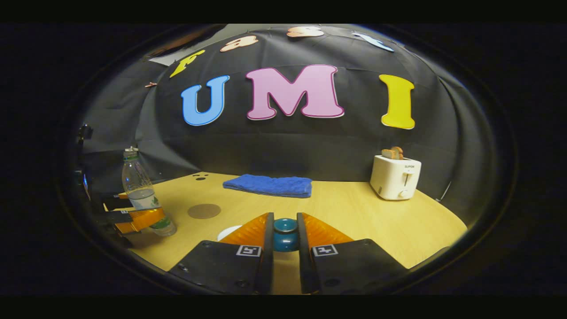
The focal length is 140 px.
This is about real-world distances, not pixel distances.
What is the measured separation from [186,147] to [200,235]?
2.085ft

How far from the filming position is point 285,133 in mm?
513

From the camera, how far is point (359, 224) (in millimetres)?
249

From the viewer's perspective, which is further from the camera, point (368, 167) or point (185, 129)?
point (185, 129)

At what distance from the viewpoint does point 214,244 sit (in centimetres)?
6.5

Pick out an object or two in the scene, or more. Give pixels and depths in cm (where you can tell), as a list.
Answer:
- folded blue towel [269,185]: 50.6 cm
- white toaster [396,177]: 29.3 cm
- teal lid [285,235]: 10.9 cm
- brown round coaster [203,211]: 31.1 cm
- bottle [137,186]
- wooden table [354,212]: 30.4 cm

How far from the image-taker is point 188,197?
38.5 cm

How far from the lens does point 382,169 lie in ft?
1.16

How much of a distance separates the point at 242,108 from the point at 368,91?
1.763 ft

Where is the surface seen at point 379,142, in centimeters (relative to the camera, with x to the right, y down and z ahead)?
(39.6, -13.0, 43.3)

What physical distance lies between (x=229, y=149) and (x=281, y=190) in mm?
348

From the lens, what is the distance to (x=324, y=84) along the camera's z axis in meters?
0.38

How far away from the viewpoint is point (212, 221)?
26.9cm

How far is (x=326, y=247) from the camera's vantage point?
6.7 cm

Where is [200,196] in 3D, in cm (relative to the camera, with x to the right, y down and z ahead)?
(-30.4, 10.9, 40.8)

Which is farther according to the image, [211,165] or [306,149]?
[211,165]

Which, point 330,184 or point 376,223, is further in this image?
point 330,184

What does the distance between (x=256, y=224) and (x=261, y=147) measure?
483 mm
